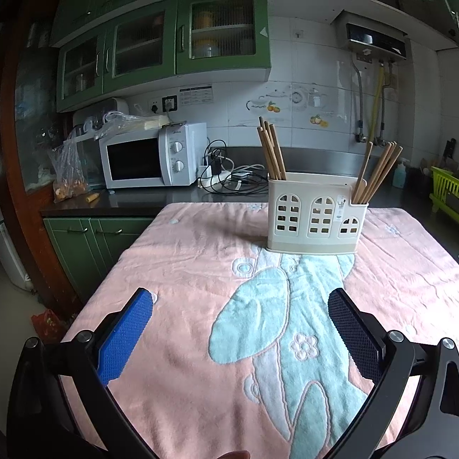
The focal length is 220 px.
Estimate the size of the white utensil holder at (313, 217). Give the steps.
Physical span ≈ 15.7 cm
Edge pixels: (316, 254), (319, 174)
Apparent span = √((319 - 316)² + (254 - 174)²) = 80 px
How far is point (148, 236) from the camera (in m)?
0.478
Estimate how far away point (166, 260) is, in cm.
39.8
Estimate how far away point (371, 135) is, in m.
0.964
